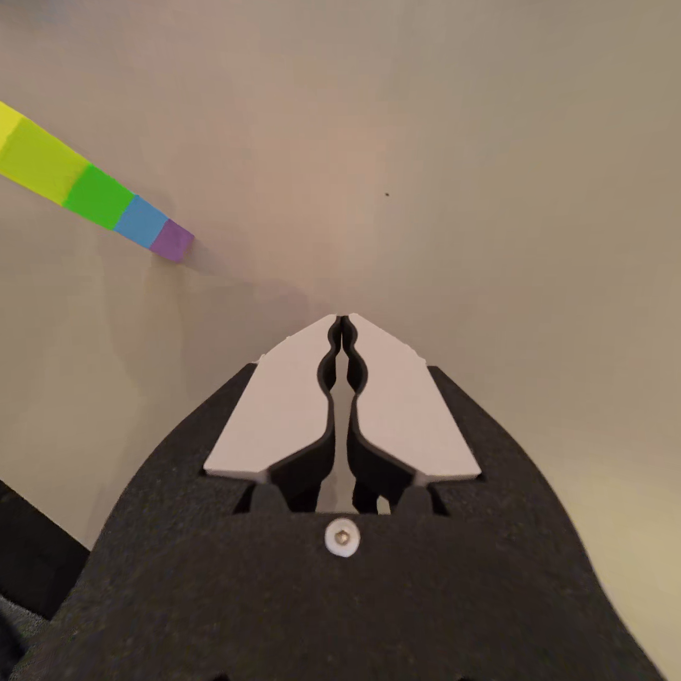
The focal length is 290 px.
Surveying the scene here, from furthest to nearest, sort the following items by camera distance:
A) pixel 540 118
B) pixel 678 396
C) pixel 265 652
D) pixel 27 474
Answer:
1. pixel 27 474
2. pixel 540 118
3. pixel 678 396
4. pixel 265 652

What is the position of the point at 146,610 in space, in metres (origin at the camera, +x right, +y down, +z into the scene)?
(-0.028, 0.039, 0.041)

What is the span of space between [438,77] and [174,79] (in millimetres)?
207

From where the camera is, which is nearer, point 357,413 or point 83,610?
point 83,610

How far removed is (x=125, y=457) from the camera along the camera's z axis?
20.1 cm

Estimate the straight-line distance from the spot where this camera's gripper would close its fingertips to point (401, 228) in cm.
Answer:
8.9

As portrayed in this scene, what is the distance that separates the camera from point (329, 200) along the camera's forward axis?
200mm

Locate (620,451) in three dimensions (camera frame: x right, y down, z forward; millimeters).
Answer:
(154, 61, 157)

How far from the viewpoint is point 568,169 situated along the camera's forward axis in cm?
17.8

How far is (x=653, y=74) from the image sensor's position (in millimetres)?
176

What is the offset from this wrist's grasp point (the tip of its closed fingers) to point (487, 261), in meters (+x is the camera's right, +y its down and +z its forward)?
(0.092, -0.039, 0.036)

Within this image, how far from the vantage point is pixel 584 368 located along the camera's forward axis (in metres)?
0.164

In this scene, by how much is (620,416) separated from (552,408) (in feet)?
0.113

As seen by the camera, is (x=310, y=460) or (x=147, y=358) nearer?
(x=310, y=460)

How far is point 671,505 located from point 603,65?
0.864ft

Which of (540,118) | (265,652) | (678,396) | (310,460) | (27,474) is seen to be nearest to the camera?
(265,652)

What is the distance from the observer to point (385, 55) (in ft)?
0.675

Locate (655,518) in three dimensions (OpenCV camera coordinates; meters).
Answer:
(0.166, 0.094, 0.151)

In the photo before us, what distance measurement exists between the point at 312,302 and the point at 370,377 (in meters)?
0.115

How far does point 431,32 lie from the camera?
0.202 metres

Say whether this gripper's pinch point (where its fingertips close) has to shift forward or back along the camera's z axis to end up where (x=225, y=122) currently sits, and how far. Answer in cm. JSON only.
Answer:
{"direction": "forward", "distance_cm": 7.7}

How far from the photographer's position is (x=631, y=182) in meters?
0.171

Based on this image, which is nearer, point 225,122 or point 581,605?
point 581,605

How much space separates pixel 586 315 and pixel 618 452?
0.254ft

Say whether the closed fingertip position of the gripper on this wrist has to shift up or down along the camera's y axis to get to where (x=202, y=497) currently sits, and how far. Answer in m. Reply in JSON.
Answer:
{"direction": "down", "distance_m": 0.042}

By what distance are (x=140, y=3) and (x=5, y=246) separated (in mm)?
238

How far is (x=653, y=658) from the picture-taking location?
0.144 metres
